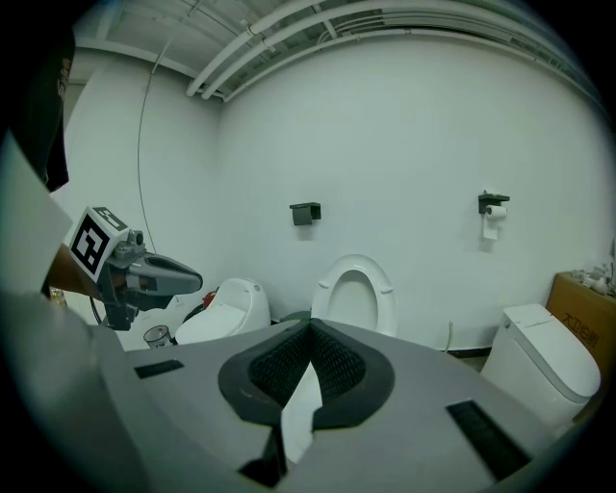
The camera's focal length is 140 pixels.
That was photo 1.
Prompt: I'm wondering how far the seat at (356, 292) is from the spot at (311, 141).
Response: 0.990 m

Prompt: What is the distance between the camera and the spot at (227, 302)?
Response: 0.929 m

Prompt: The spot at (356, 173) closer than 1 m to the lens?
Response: yes

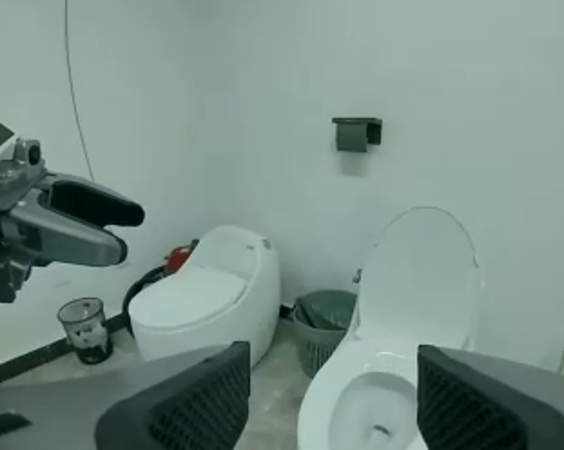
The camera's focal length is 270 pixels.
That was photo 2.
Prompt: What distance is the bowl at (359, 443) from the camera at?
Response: 0.698 m

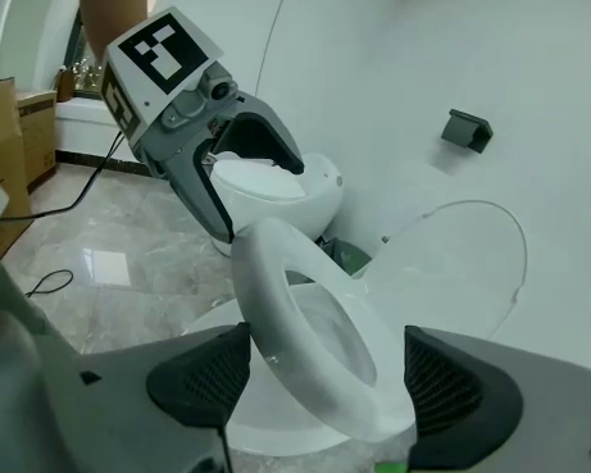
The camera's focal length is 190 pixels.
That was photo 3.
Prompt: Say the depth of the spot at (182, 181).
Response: 0.141 m

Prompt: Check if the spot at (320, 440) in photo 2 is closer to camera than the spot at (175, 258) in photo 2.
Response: yes

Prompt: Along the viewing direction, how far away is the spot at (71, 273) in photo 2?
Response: 1.314 m

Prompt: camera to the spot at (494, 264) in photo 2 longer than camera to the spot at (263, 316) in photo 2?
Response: no

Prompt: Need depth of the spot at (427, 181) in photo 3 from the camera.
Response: 0.731 m

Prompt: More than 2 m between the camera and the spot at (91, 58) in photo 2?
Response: no

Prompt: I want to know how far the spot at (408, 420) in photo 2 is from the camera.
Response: 0.671 m

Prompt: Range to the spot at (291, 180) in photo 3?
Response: 0.982 m

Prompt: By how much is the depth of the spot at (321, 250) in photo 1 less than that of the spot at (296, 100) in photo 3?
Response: 0.296 m

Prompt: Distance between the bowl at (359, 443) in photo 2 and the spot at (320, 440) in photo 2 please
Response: 0.332 m

